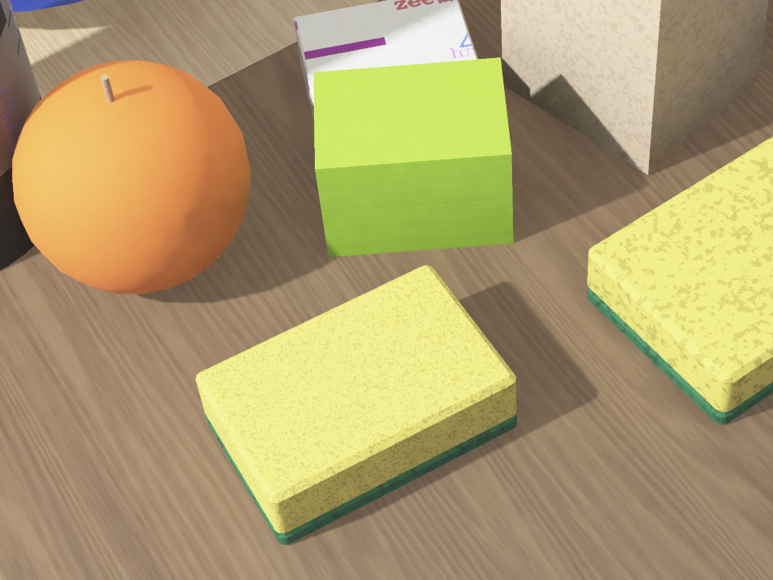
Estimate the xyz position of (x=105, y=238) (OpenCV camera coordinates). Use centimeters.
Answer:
(-9.0, -1.7, 53.8)

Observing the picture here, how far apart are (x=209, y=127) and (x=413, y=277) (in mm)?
83

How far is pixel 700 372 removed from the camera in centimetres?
52.6

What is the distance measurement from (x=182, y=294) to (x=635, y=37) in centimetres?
17.9

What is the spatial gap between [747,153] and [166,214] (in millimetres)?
199

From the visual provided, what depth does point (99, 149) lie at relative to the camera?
0.533 metres

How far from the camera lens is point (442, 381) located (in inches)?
20.47

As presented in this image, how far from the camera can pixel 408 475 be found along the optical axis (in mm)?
526

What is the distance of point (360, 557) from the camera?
515mm

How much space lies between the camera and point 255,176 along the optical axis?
2.026 ft

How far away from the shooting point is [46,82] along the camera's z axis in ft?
2.154

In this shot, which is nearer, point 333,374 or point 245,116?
point 333,374

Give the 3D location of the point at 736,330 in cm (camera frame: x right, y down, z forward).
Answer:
(11.0, 1.3, 52.6)

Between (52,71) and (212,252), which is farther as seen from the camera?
(52,71)

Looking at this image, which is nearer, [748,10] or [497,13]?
[748,10]

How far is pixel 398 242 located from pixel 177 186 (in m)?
0.088

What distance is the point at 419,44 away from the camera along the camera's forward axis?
61.9cm
